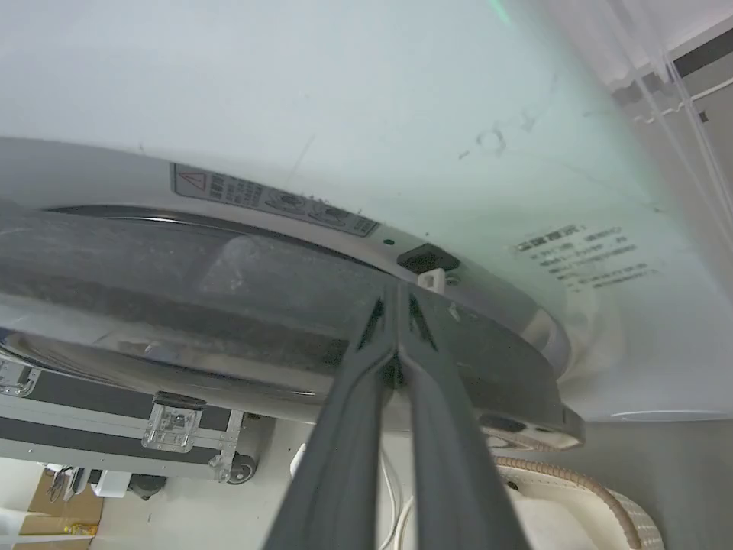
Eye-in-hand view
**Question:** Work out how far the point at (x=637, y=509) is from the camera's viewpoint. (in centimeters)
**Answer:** 38.1 centimeters or so.

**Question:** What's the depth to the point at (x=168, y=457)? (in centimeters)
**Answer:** Depth: 92.6 centimeters.

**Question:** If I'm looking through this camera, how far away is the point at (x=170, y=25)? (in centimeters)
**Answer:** 6.8 centimeters from the camera.

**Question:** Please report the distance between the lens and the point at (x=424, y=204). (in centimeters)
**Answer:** Somewhere near 10.1 centimeters.

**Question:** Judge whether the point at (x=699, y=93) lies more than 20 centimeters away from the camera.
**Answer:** yes

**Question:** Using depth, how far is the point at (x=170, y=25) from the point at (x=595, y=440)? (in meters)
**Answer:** Just about 0.630 meters.

